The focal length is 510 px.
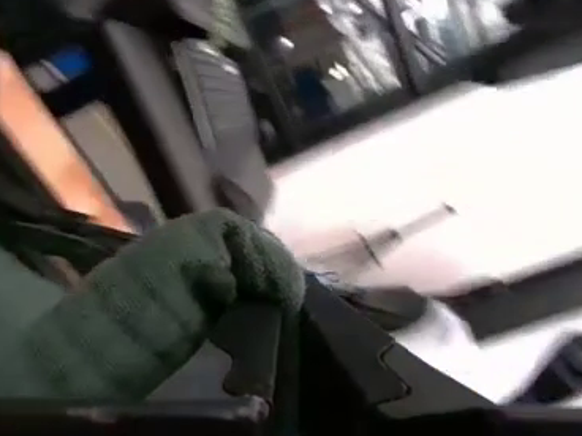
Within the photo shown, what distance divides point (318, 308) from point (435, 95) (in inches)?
121.99

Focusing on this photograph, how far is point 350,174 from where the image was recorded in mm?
3155

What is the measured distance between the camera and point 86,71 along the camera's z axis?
550mm

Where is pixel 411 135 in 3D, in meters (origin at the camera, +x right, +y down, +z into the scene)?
(0.678, -0.476, 3.026)

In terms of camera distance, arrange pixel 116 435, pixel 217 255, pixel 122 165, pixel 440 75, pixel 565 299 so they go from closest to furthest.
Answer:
pixel 116 435 → pixel 217 255 → pixel 565 299 → pixel 122 165 → pixel 440 75

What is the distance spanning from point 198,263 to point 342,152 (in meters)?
3.063

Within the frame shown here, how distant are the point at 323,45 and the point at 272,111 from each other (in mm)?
478

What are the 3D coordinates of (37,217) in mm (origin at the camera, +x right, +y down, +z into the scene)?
(-165, 0, 315)

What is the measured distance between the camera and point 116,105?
560 mm

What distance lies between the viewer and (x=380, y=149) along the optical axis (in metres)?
3.084

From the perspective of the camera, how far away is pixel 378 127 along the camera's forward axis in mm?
3074

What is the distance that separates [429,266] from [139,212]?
2.886 meters

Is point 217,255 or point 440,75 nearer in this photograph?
point 217,255

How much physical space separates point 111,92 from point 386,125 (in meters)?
2.642

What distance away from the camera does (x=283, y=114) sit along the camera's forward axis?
310.9 centimetres

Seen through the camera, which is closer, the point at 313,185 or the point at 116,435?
the point at 116,435

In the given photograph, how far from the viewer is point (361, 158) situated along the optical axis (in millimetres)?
3116

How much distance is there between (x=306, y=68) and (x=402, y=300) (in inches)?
110.19

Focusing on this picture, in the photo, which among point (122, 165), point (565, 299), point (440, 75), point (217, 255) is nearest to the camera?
point (217, 255)

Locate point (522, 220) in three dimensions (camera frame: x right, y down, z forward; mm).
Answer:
(1264, 10, 3010)

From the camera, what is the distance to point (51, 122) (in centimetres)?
40.8

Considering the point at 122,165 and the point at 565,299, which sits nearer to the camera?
the point at 565,299

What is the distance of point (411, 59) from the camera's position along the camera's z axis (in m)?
2.922
